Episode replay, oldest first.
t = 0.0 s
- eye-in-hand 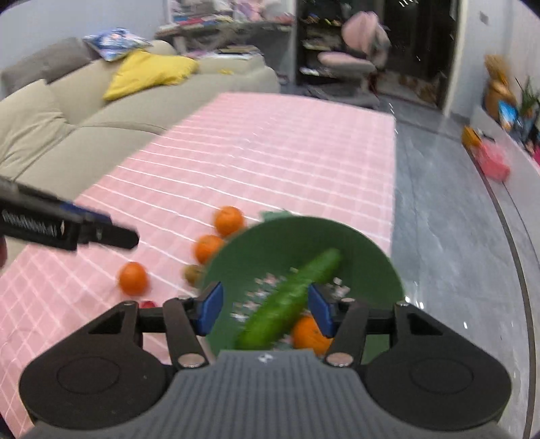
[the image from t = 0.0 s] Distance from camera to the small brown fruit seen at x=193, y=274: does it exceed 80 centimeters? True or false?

False

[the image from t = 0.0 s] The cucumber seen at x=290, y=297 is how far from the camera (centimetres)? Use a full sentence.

The distance between the lens and the cucumber seen at x=290, y=297 is 24.9 centimeters.

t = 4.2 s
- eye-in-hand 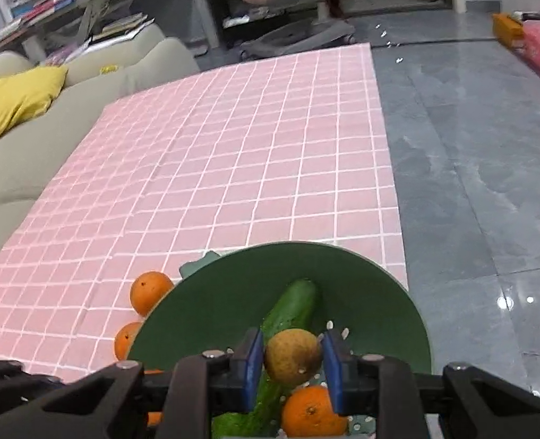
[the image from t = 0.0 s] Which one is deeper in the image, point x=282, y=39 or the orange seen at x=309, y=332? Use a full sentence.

Seen from the camera, of the orange seen at x=309, y=332 and point x=282, y=39 the further one is point x=282, y=39.

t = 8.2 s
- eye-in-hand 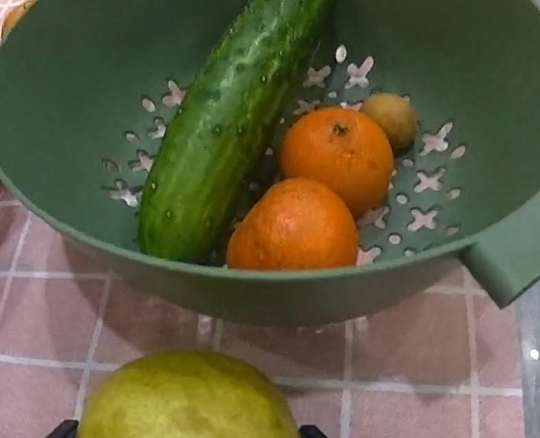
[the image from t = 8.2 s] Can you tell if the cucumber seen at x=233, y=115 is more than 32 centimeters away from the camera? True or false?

False

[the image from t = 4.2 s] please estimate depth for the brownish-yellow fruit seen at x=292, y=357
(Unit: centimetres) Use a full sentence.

By my estimate, the brownish-yellow fruit seen at x=292, y=357 is 13.2 centimeters from the camera.

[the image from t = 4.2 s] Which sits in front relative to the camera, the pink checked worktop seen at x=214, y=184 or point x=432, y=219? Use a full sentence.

The nearer to the camera, of the pink checked worktop seen at x=214, y=184 and point x=432, y=219, is the pink checked worktop seen at x=214, y=184.

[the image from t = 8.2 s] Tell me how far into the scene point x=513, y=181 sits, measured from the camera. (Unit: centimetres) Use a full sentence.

The camera's distance to point x=513, y=181 comes out to 15.8 centimeters.

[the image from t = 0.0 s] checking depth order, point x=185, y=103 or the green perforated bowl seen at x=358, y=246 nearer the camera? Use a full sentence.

Out of point x=185, y=103 and the green perforated bowl seen at x=358, y=246, closest to the camera is the green perforated bowl seen at x=358, y=246.

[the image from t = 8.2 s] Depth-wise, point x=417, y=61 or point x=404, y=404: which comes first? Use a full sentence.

The nearer to the camera, of point x=417, y=61 and point x=404, y=404, is point x=404, y=404.

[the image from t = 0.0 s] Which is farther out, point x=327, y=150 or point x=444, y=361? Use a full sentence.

Between point x=327, y=150 and point x=444, y=361, the one lying at greater depth is point x=327, y=150.

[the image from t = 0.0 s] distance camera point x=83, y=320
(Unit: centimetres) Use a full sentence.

Measured from the camera, point x=83, y=320 is 27.1 centimeters away.

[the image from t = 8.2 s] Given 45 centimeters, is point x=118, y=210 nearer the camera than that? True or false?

True

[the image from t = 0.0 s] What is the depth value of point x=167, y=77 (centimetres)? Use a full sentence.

The distance between the lens and point x=167, y=77 is 102.8 centimeters.

